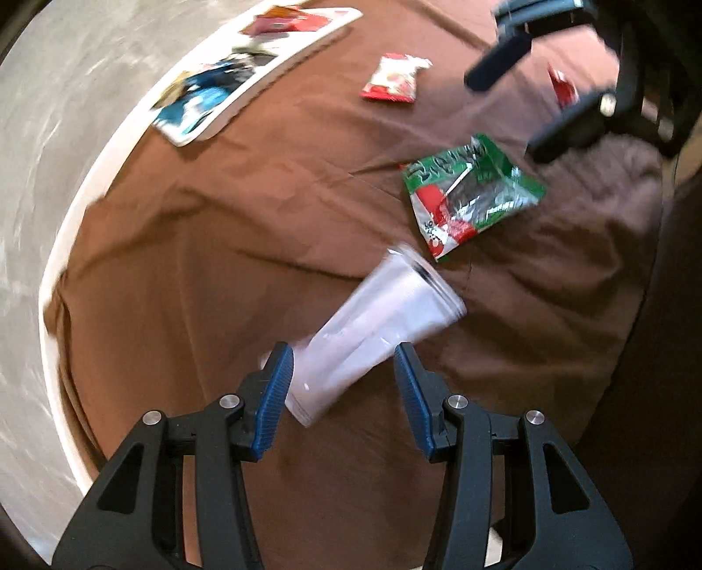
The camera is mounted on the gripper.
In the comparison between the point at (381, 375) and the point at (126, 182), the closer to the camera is the point at (381, 375).
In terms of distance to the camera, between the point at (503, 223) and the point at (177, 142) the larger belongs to the point at (177, 142).
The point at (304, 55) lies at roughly 9.2 inches from the camera.
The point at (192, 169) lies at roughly 10.0 inches from the camera.
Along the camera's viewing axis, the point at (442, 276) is 6.2 inches out.
